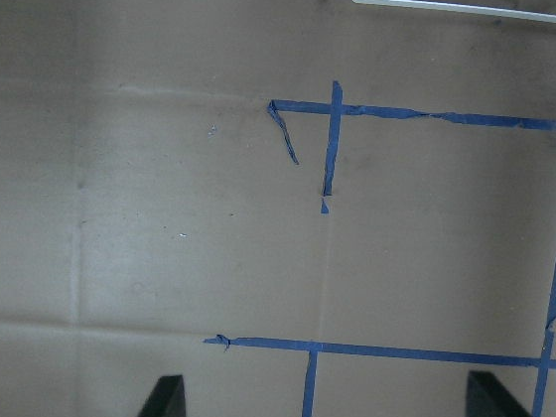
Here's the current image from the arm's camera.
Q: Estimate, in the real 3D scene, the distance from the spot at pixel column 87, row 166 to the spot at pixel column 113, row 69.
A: Around 9.7 centimeters
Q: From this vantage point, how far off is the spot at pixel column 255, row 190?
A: Around 45.9 centimeters
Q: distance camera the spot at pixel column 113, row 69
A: Around 45.0 centimeters
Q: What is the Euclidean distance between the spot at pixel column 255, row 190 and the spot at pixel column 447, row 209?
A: Around 19.2 centimeters
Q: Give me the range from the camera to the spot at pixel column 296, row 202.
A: Around 45.9 centimeters
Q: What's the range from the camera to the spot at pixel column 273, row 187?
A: Around 45.8 centimeters
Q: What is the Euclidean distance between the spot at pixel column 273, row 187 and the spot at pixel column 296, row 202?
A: Around 2.7 centimeters
